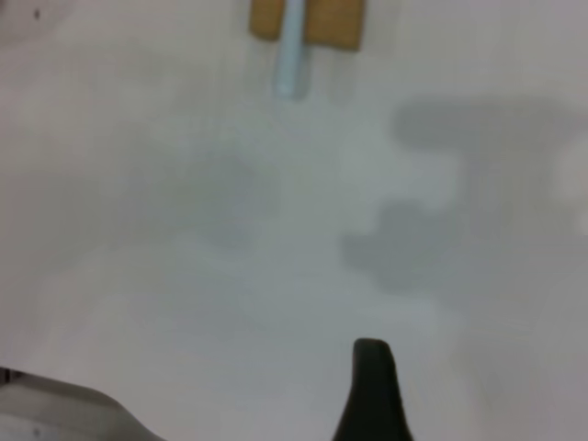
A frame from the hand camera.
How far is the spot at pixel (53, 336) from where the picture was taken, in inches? Approximately 15.2 in.
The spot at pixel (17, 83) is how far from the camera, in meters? 0.374 m or so.
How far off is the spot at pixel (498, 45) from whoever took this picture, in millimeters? 331 mm or so.
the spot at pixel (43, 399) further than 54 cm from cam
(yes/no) No.
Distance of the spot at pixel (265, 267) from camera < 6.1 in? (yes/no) No.
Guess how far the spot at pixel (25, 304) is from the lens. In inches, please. Looks like 15.2 in.
